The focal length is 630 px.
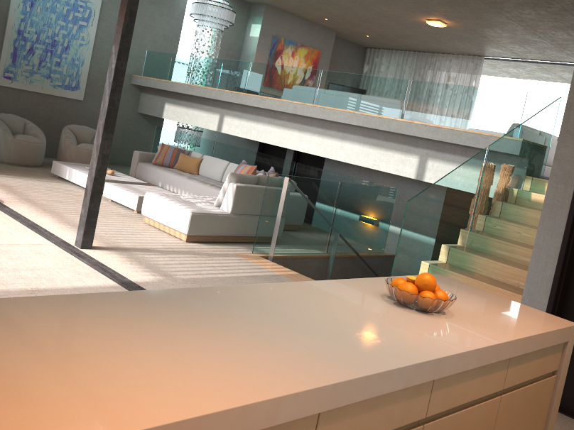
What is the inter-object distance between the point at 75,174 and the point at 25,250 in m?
4.06

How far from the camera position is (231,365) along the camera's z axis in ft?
5.73

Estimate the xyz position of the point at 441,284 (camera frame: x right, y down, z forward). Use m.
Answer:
(0.83, 0.37, 3.41)

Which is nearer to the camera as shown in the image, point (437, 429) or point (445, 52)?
point (437, 429)

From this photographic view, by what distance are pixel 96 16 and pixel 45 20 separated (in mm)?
1042

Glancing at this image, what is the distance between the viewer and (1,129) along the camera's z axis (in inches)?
406

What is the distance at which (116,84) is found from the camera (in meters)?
5.91

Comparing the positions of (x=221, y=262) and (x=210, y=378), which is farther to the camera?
(x=221, y=262)

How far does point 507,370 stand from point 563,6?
8794 mm

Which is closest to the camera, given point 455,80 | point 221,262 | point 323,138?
point 221,262

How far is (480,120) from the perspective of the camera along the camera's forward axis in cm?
789

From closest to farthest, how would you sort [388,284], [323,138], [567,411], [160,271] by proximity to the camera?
1. [388,284]
2. [567,411]
3. [160,271]
4. [323,138]

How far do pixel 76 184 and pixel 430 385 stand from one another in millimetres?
8574

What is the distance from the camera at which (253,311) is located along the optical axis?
2267mm

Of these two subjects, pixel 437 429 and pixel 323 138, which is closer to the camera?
pixel 437 429

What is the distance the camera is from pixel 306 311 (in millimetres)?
2404

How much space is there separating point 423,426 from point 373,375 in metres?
0.48

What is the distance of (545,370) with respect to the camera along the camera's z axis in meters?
3.02

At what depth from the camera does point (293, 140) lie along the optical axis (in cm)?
1021

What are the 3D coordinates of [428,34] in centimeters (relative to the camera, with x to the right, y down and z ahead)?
(328, -419, 1428)

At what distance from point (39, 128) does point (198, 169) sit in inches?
116

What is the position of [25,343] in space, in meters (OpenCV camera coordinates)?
(-0.66, 0.32, 1.61)

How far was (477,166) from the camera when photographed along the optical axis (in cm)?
650
